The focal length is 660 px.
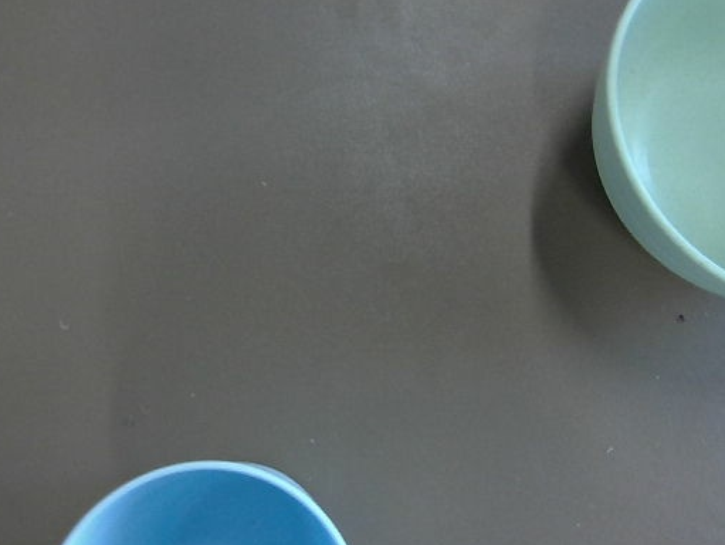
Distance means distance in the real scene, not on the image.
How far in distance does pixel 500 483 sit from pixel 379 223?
0.107 meters

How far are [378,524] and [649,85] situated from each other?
0.640ft

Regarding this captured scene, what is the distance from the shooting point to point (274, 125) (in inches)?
10.26

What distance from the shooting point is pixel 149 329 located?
0.798 ft

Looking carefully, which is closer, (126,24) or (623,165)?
(623,165)

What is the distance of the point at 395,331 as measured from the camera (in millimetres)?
249

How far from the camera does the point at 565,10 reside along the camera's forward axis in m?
0.277

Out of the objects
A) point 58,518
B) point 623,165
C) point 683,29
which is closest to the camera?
point 623,165

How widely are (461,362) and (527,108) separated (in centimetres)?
10.6

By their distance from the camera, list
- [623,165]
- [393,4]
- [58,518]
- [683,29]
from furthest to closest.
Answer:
[393,4] > [683,29] > [58,518] > [623,165]

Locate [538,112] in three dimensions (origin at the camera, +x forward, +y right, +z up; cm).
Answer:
(26.8, 7.1, 6.4)

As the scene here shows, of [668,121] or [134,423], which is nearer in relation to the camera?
[134,423]

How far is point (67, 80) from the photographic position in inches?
10.19

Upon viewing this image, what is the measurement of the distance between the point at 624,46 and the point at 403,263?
0.105 metres

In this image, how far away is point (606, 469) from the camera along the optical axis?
24.4 cm

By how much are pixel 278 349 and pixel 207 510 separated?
0.062 meters

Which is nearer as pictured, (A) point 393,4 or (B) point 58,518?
(B) point 58,518

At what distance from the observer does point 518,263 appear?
256 millimetres

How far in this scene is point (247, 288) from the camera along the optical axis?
248 mm

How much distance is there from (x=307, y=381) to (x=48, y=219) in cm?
11.7

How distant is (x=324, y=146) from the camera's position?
260mm

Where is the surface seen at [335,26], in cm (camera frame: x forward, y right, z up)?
(27.0, -1.1, 10.0)

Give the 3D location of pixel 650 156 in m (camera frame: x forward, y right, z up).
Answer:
(0.260, 0.112, 0.045)
